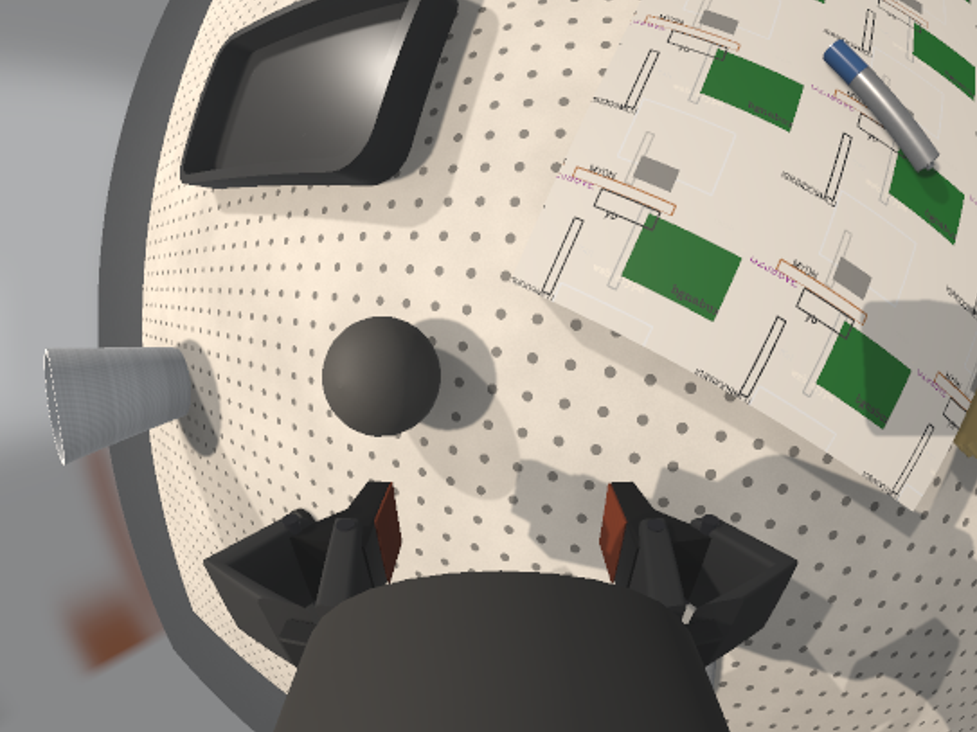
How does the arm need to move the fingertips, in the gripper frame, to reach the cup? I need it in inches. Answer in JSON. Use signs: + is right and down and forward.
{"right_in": -9.7, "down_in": -0.5, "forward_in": 2.8}
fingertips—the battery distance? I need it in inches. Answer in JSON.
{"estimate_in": 6.6}
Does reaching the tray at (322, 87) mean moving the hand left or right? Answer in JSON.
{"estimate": "left"}
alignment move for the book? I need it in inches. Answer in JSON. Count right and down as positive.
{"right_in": 3.2, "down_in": -3.7}
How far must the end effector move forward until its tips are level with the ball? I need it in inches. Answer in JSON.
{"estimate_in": 0.7}
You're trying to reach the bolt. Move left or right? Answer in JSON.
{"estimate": "right"}
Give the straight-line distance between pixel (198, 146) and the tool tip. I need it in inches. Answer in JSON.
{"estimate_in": 11.4}
